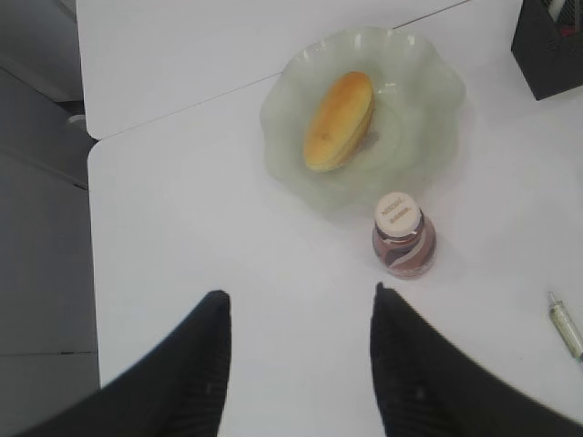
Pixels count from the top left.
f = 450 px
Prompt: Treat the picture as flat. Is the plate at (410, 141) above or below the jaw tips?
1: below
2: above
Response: 2

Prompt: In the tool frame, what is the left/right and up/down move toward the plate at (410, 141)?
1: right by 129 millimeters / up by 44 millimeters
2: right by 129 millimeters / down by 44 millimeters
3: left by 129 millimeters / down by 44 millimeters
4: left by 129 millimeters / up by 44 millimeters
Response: 2

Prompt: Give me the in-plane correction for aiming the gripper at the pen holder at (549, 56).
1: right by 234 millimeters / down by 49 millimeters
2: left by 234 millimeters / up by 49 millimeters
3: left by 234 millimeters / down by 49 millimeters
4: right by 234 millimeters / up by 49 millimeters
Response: 4

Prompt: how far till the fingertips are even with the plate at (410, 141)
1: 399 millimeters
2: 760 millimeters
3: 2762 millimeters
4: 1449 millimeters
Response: 1

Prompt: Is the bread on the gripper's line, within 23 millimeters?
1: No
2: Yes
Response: 1

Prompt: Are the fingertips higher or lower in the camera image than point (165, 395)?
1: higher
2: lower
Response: 1

